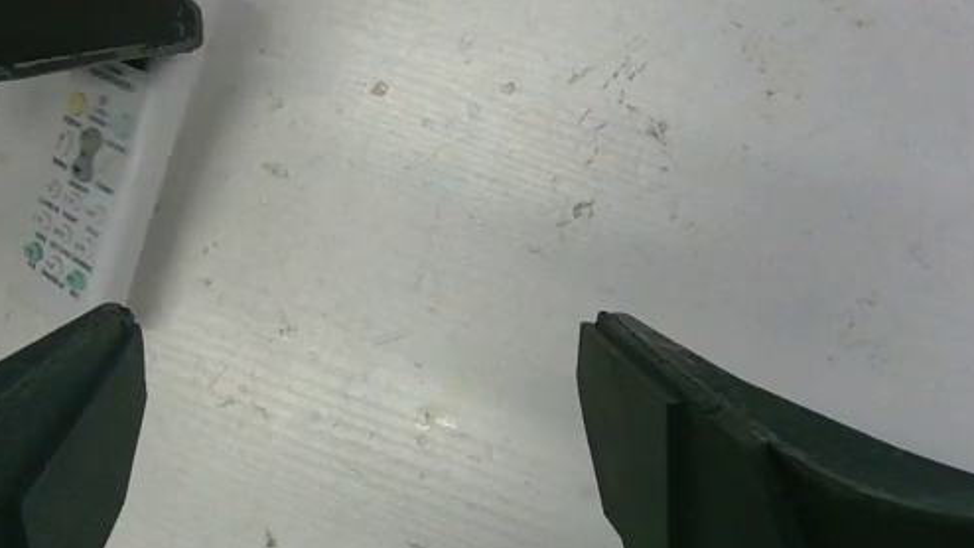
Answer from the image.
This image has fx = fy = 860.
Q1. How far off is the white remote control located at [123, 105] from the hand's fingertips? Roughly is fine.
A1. 6 inches

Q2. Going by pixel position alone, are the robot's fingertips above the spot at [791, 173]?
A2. no

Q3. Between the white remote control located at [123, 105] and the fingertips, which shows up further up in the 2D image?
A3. the white remote control located at [123, 105]

